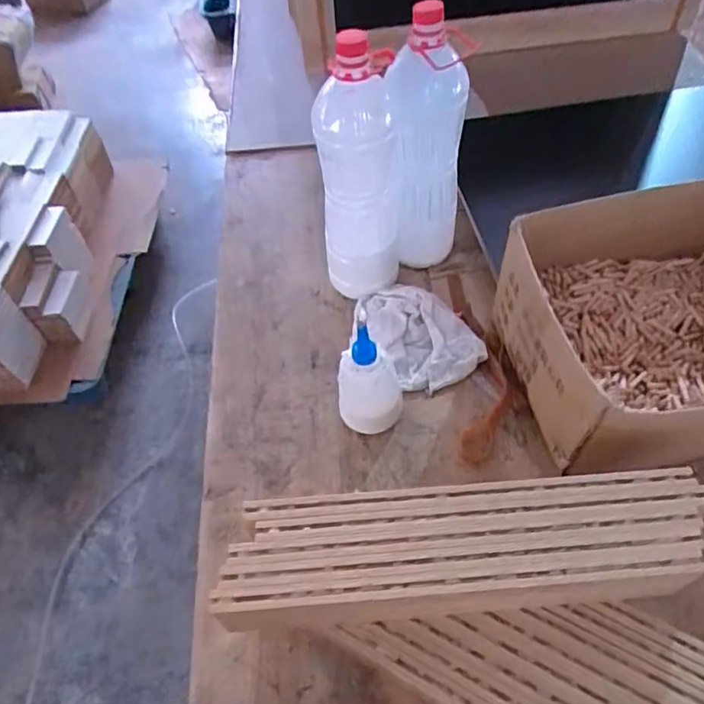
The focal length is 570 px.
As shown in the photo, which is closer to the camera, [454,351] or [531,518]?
[531,518]

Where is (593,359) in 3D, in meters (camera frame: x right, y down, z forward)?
(0.254, 0.007, 0.597)

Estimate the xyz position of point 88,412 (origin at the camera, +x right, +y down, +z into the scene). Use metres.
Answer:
(-0.741, 0.170, 1.627)

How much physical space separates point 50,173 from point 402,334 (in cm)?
141.4

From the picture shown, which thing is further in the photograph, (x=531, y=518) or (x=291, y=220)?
(x=291, y=220)

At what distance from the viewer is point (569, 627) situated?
1.445 ft

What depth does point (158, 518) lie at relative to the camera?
4.748 ft

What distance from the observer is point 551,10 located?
104.4 centimetres

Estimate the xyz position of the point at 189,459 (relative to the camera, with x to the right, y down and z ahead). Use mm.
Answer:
(-429, 283, 1530)

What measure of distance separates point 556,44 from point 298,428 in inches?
37.81

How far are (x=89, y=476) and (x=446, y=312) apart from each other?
1.227 metres

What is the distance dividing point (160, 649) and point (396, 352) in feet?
3.177

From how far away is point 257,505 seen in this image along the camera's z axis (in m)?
0.442

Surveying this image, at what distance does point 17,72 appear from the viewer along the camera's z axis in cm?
237.6

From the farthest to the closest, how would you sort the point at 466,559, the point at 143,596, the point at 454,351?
the point at 143,596, the point at 454,351, the point at 466,559

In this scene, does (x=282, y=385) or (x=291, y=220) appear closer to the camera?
(x=282, y=385)

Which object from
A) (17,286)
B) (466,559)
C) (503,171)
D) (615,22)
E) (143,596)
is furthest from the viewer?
(17,286)

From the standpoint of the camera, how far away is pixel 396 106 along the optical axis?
24.67 inches

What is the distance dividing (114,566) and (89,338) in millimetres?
598

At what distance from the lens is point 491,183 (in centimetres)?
84.9

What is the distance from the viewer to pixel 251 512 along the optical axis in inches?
17.23

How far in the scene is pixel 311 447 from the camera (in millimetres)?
618

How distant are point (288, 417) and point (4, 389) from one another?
47.83 inches
